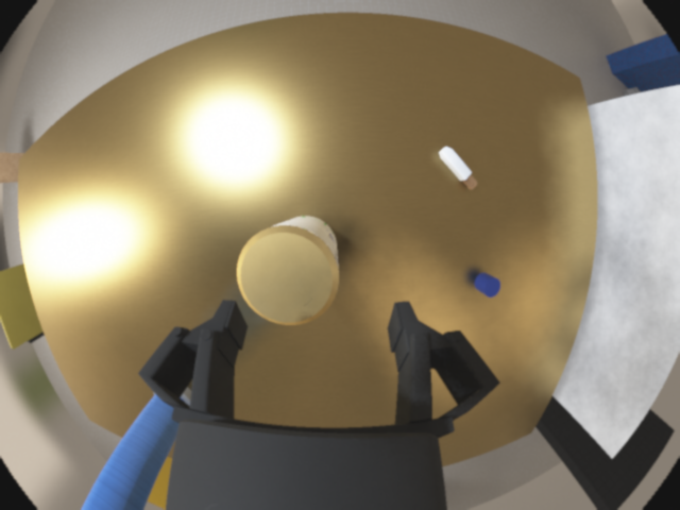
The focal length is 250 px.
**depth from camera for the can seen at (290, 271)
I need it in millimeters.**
145

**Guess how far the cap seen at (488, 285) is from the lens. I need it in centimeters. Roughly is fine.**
26

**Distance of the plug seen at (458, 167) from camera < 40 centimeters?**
Yes

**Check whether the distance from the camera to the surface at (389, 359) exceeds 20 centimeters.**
Yes

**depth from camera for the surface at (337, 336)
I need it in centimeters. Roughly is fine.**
29

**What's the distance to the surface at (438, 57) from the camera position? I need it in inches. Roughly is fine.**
9

